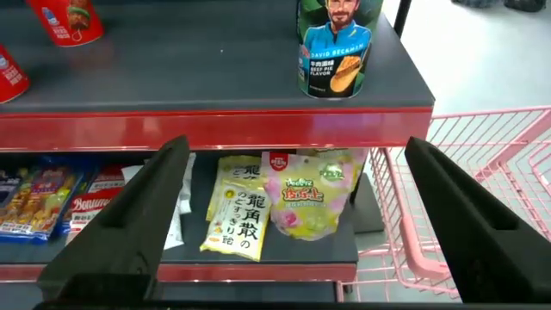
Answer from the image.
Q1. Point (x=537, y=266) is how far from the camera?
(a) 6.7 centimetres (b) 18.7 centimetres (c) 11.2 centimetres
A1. (a)

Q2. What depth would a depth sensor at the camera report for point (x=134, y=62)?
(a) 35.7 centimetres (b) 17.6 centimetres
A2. (a)

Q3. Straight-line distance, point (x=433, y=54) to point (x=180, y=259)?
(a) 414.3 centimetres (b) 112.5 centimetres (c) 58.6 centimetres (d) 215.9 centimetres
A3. (d)

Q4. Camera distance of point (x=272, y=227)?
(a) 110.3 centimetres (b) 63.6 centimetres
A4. (b)

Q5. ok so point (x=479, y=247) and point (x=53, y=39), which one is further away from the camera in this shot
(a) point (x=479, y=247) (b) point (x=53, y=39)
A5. (b)

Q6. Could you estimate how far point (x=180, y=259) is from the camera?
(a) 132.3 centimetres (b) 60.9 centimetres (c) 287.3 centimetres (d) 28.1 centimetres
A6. (b)

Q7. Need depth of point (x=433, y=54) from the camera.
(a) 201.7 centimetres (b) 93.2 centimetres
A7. (a)

